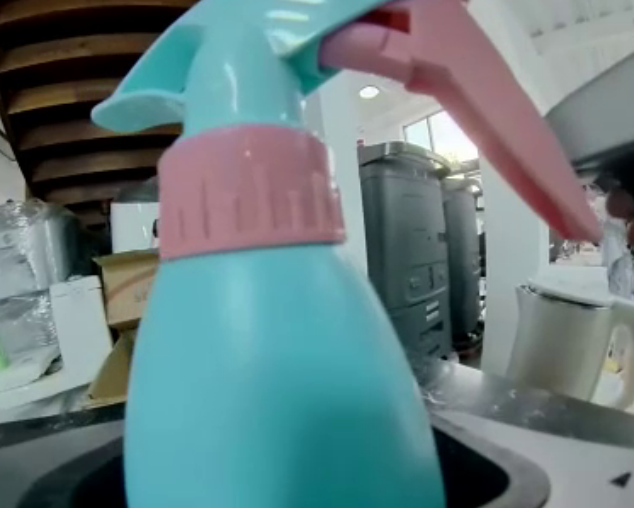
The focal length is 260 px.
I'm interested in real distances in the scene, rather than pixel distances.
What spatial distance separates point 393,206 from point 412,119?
714.1 cm

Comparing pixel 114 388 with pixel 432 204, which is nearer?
pixel 114 388

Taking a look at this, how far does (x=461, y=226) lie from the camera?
1.333 meters

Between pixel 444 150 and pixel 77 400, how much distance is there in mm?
7283

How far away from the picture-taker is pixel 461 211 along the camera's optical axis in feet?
4.381

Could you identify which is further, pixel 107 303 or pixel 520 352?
pixel 107 303

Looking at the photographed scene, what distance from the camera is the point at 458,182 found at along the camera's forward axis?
1.328m

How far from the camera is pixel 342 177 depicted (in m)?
0.614

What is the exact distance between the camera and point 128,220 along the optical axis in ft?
3.027

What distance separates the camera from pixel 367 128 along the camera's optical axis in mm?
6908

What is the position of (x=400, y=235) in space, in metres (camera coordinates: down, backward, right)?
(-0.069, -0.881, 0.290)

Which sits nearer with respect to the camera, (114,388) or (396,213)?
(114,388)

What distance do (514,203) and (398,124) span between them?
22.785 feet

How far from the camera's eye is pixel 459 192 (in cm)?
133.0

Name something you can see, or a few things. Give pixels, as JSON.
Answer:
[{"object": "teal spray bottle", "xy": [279, 490]}]

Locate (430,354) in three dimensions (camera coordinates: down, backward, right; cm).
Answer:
(39.9, -94.8, 47.1)

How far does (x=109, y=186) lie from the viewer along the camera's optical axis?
1.711 metres

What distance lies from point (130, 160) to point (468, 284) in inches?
95.12
